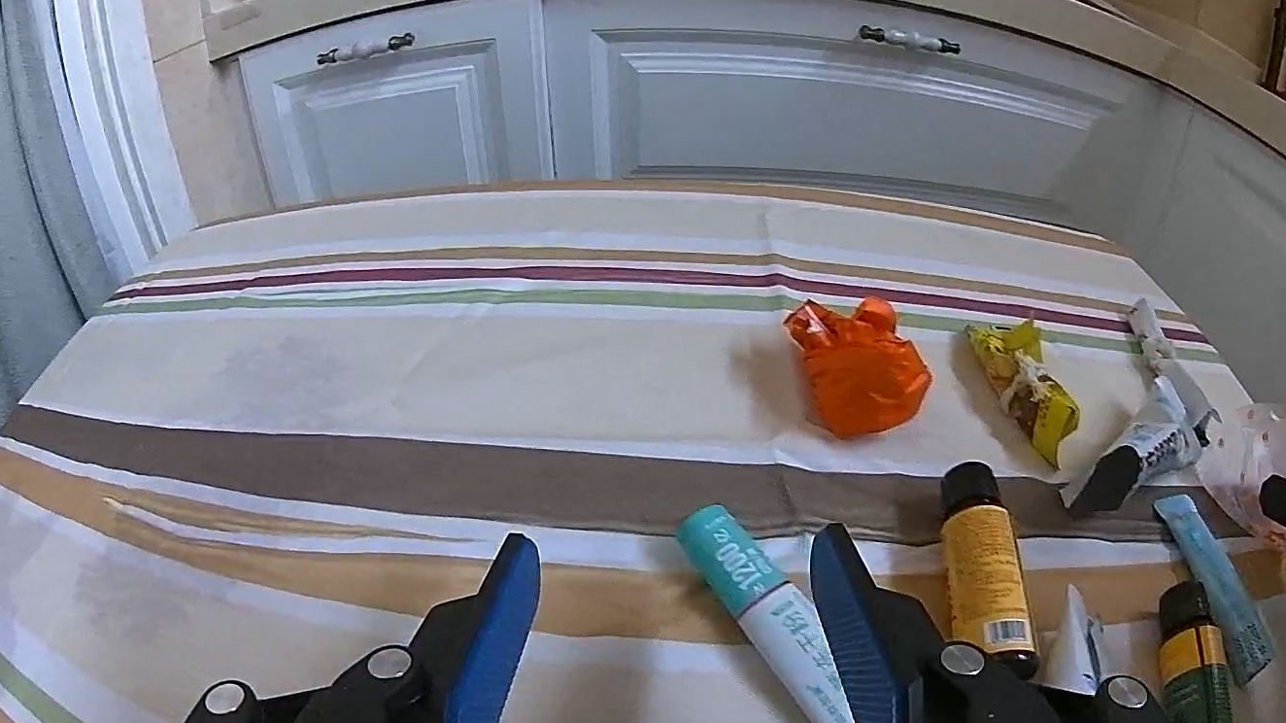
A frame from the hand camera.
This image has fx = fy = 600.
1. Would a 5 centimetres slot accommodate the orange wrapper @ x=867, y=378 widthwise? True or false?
true
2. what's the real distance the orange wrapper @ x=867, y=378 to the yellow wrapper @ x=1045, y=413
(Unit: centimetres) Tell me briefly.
Roughly 7.9 centimetres.
